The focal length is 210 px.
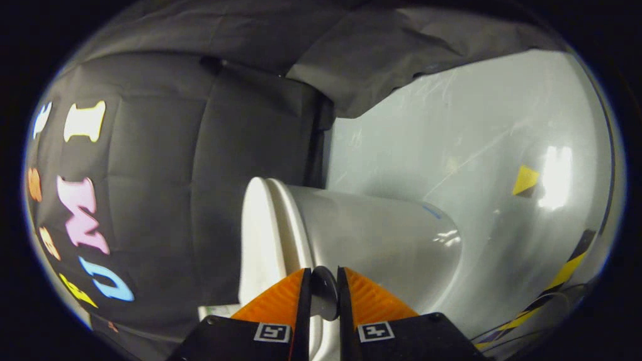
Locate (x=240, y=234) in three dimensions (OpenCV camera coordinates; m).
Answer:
(-0.320, 0.238, 0.741)

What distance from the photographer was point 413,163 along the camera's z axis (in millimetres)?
486

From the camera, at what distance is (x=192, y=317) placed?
2.192ft

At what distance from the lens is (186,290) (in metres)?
0.649

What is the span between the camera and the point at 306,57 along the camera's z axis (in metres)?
0.585

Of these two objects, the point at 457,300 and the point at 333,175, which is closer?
the point at 457,300

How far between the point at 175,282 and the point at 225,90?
0.912m

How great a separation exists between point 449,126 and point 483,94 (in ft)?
0.427

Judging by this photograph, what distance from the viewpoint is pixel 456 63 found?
0.353 m

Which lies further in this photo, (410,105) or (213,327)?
(410,105)

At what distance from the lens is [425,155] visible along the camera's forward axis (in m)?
0.454

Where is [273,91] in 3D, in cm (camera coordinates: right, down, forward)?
(-17.9, -38.4, 69.3)

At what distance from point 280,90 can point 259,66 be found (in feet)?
0.456

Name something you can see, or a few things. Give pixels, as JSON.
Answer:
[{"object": "glossy white toilet lid", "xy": [262, 231]}]

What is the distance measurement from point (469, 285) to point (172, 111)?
0.972 meters

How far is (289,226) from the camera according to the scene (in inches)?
7.66

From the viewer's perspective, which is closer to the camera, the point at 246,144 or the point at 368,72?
the point at 368,72

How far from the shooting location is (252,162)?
70.9 cm
